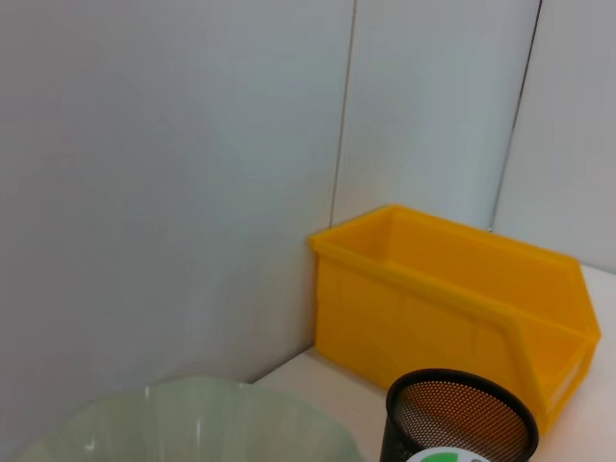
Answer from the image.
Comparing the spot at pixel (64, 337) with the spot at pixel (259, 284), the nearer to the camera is the spot at pixel (64, 337).
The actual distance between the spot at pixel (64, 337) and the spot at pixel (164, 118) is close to 5.7 in.
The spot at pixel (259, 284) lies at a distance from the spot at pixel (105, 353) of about 5.6 in.
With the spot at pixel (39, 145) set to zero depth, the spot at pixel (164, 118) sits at 2.1 in.
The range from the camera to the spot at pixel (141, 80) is 13.3 in.
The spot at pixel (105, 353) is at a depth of 14.9 in.
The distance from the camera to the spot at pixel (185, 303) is 16.6 in.
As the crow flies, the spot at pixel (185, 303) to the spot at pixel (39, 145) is 6.3 in.
